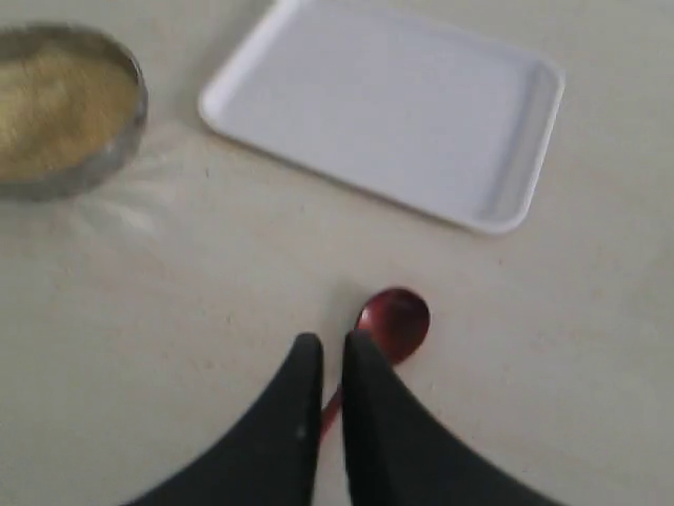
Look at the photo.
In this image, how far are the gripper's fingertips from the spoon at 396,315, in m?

0.212 metres

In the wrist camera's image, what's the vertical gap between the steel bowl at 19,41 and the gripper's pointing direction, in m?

0.068 metres up

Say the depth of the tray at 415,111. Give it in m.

0.431 metres

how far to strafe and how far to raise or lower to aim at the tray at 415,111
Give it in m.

0.071 metres right, 0.015 metres up

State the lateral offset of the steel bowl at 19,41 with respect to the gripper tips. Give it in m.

0.218 metres left

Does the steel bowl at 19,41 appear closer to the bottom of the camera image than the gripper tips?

no

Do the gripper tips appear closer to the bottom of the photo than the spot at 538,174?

yes

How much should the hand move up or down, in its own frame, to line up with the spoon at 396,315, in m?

0.092 metres down

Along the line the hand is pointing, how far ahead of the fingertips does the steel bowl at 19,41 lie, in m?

0.292 metres

